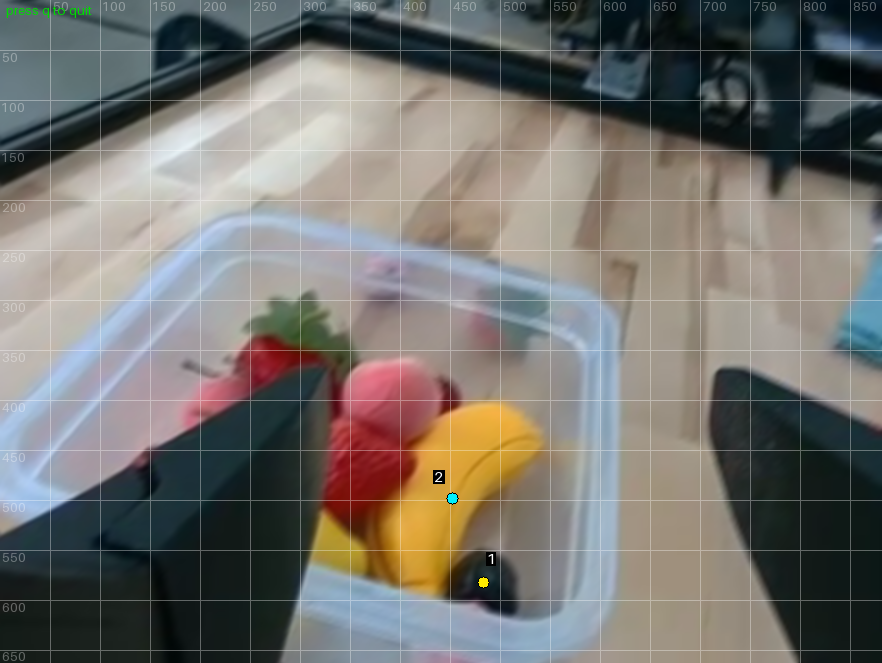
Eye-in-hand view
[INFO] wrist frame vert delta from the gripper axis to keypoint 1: down 138 mm
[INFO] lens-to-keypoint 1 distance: 267 mm
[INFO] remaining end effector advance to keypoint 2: 145 mm
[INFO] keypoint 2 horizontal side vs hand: left
